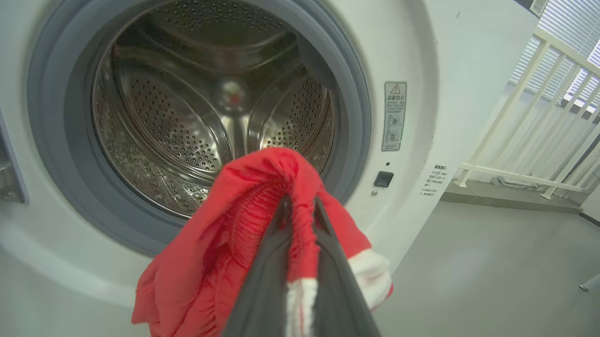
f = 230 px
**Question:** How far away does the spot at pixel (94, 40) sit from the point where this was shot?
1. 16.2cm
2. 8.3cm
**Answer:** 1. 16.2cm

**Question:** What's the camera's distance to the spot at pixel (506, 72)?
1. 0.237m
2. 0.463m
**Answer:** 1. 0.237m

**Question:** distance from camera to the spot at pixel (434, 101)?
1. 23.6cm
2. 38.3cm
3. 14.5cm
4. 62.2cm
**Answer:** 1. 23.6cm

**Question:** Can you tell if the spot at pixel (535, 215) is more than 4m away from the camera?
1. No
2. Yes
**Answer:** 1. No

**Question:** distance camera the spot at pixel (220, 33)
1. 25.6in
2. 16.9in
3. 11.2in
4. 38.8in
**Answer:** 2. 16.9in

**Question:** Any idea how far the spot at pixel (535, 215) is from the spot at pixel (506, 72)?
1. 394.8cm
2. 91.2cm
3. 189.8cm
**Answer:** 3. 189.8cm

